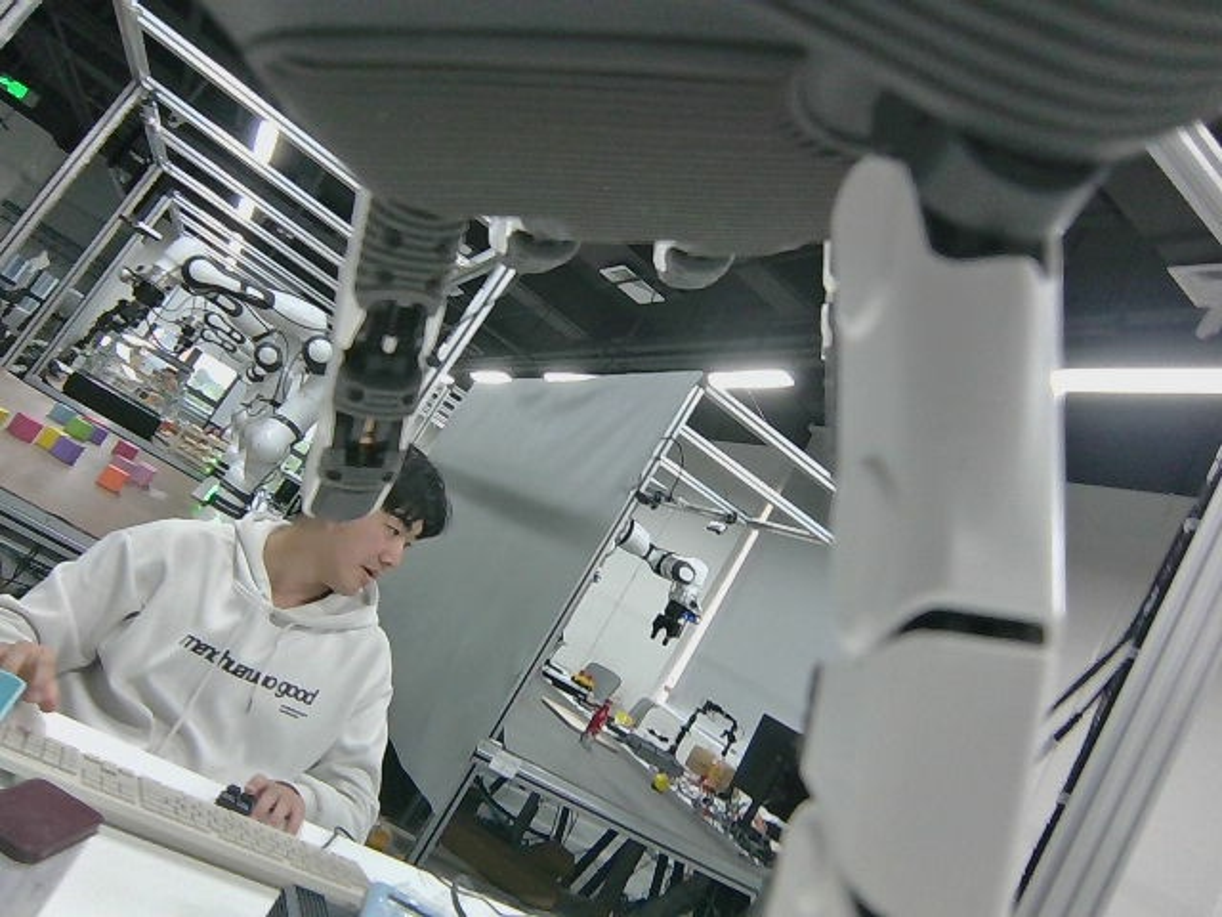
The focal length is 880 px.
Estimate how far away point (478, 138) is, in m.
0.097
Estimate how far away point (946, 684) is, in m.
0.083
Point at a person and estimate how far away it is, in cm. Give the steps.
Position in the image: (228, 650)
Opposite edges: (51, 572), (390, 651)
Span in the image = √((390 − 51)² + (651 − 572)²) = 348 px
Real span ≈ 52.0 cm
Depth = focal length × real span ÷ span in the image = 880 × 52.0 ÷ 348 = 131.5 cm
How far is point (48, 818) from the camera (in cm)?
56.9
